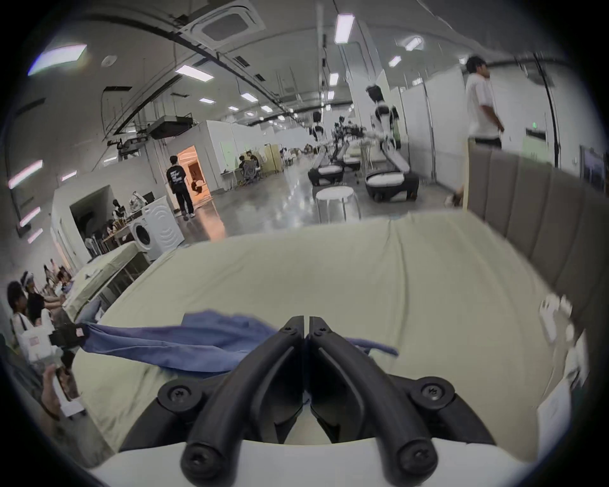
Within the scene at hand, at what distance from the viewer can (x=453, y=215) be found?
66.6 cm

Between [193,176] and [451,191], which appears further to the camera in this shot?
[193,176]

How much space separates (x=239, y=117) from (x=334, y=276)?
8.674 metres

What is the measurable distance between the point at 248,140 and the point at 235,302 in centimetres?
809.1

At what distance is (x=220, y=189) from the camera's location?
6.709 metres

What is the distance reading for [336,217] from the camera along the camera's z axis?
1.326 meters

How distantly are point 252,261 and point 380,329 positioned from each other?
53.3 cm

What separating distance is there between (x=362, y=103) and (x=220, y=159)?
560.4cm

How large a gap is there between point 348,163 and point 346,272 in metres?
4.404

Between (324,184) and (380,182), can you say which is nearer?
(380,182)

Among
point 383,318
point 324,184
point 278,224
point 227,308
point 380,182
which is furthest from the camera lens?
point 324,184

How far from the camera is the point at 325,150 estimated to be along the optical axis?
3.322m

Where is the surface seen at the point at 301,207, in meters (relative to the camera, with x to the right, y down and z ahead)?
(-0.042, -0.564, 2.776)

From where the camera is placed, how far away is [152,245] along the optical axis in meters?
2.099

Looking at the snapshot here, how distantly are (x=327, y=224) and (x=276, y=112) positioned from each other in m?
7.971

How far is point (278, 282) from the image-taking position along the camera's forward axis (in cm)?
55.9

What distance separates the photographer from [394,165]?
2.052 meters

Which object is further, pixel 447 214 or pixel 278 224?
pixel 278 224

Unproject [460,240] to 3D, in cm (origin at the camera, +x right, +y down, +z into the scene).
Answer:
(57.3, -1.2, 50.4)

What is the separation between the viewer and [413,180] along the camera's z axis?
192.2cm

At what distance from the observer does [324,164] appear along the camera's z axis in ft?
12.108

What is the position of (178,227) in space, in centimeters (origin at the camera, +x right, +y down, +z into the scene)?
(-211.7, -27.7, 254.5)

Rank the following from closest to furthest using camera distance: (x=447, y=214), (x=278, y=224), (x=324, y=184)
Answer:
(x=447, y=214), (x=278, y=224), (x=324, y=184)
